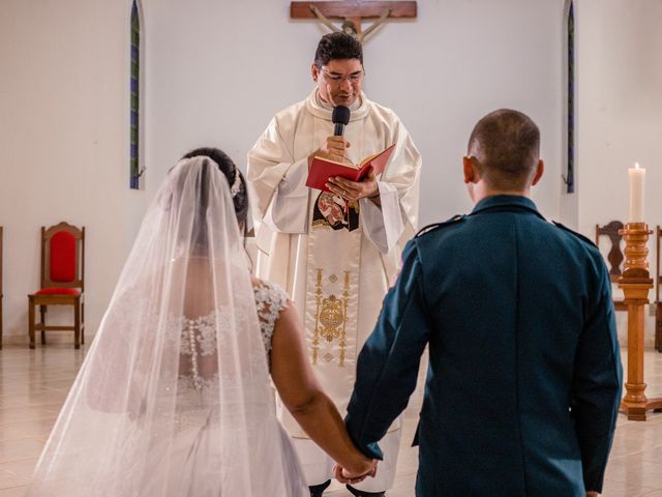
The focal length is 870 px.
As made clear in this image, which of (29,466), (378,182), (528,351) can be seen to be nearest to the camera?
(528,351)

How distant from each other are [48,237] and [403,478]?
20.0 ft

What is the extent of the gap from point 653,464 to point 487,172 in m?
2.93

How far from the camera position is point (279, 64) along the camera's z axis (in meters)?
9.77

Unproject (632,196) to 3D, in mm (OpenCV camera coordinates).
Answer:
(1704, -295, 4938)

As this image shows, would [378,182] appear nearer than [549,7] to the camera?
Yes

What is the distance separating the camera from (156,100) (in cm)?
973

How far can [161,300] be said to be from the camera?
2.00 meters

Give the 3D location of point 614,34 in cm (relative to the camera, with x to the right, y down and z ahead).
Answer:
(296, -222, 910)

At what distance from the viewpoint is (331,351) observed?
3637 mm

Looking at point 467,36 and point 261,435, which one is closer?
point 261,435

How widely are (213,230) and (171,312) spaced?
22cm

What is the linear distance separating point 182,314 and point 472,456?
2.33 feet

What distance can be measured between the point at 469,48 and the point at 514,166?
8.22m

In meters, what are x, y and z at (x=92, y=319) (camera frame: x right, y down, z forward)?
(-2.53, 0.75, 9.27)

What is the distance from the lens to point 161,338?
1964 mm

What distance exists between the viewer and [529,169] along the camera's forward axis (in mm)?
1865

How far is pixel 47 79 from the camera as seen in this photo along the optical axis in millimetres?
9180

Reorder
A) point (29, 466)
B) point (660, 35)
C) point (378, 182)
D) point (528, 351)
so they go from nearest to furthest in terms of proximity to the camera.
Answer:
point (528, 351) → point (378, 182) → point (29, 466) → point (660, 35)

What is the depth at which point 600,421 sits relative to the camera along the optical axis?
184cm

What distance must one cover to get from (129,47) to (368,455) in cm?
807

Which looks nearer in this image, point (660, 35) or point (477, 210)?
point (477, 210)

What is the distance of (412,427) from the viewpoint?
5234mm
